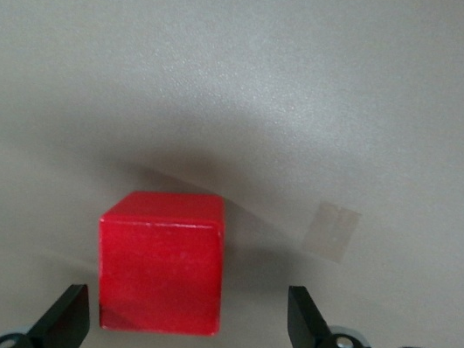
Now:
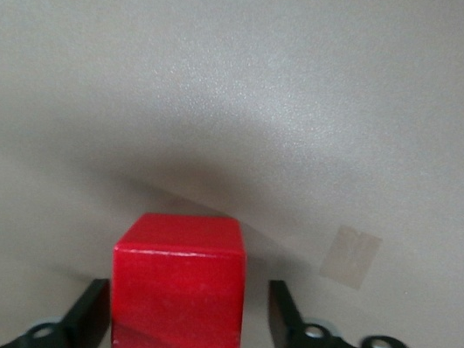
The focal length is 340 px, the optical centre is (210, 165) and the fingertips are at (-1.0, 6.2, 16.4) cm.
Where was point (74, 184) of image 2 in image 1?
[66, 165]
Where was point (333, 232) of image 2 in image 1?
[314, 207]
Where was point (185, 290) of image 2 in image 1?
[167, 258]
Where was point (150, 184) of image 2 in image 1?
[140, 164]
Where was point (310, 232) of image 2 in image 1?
[292, 207]
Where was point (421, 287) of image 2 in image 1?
[399, 260]
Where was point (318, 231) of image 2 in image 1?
[300, 206]
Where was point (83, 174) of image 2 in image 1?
[75, 155]
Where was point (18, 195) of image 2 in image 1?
[13, 176]
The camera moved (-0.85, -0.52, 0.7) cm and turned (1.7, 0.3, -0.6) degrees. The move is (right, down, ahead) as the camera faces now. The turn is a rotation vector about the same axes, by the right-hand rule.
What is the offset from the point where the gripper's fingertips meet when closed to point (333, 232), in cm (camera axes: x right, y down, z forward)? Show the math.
In image 1: (314, 207)
Lens distortion: small
Without the rotation = (314, 207) rotated by (-1.7, -0.3, 0.6) degrees = (312, 218)
Parallax in x = 312 − 333 = -21 px
Pixels from centre = 312 − 210 = 102 px
Depth = (focal length × move right − pixels from centre × move ahead) / parallax = (340 × (-0.85) − 102 × 0.7) / (-21) = (-289 − 71.4) / (-21) = -360.4 / (-21) = 17.2 cm
Right of the camera = (x − centre x) × depth / focal length = (333 − 210) × 17.2 / 340 = 6.2 cm
Down from the camera = (y − centre y) × depth / focal length = (232 − 165) × 17.2 / 340 = 3.4 cm
From the fingertips = (right, down, depth) − fingertips = (6.2, 3.4, 17.2) − (-1.0, 6.2, 16.4) = (7.2, -2.8, 0.8) cm
If I closed now, would that point be between the fingertips? no
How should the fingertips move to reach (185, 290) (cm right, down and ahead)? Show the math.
In image 1: (167, 258)
Lens distortion: small
Without the rotation = (167, 258) rotated by (-1.7, -0.3, 0.6) degrees = (164, 269)
Parallax in x = 164 − 185 = -21 px
Pixels from centre = 164 − 210 = -46 px
Depth = (focal length × move right − pixels from centre × move ahead) / parallax = (340 × (-0.85) − (-46) × 0.7) / (-21) = (-289 − (-32.2)) / (-21) = -256.8 / (-21) = 12.2 cm
Right of the camera = (x − centre x) × depth / focal length = (185 − 210) × 12.2 / 340 = -0.9 cm
Down from the camera = (y − centre y) × depth / focal length = (290 − 165) × 12.2 / 340 = 4.5 cm
From the fingertips = (right, down, depth) − fingertips = (-0.9, 4.5, 12.2) − (-1.0, 6.2, 16.4) = (0.1, -1.7, -4.2) cm
If I closed now, would that point be between the fingertips? no
